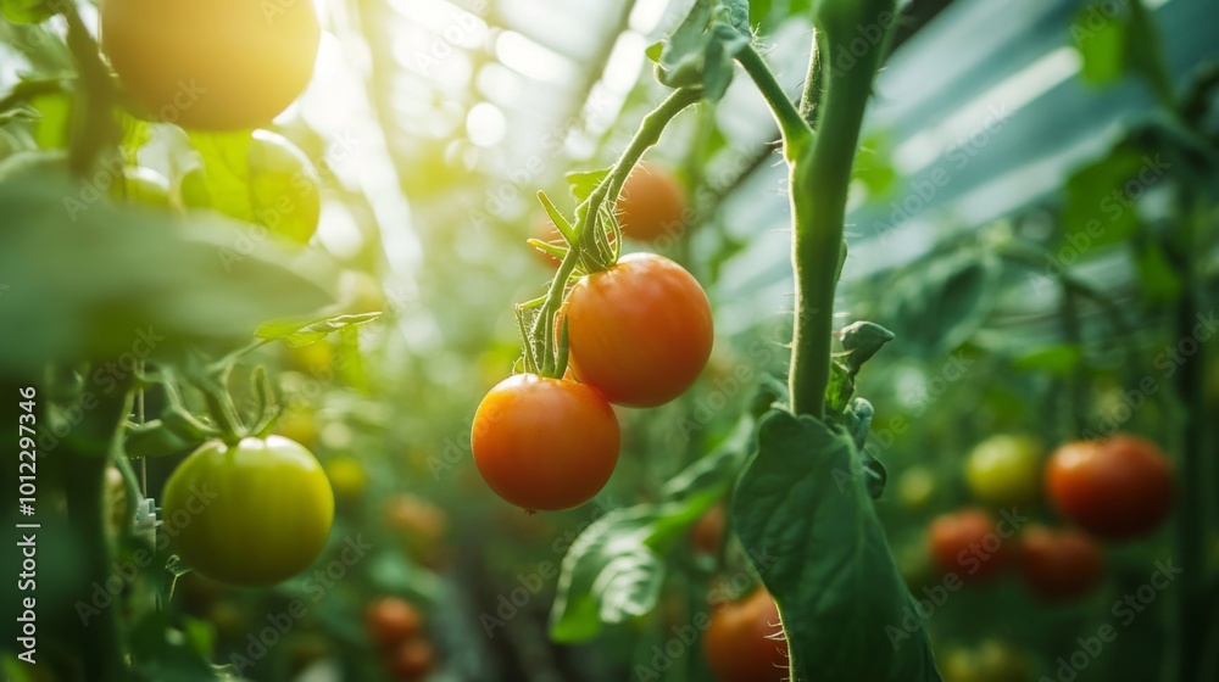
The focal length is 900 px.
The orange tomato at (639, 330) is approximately 5.7 centimetres in width.
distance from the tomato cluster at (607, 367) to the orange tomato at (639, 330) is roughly 2.2 centimetres
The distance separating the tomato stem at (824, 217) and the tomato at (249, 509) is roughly 24.4 centimetres.
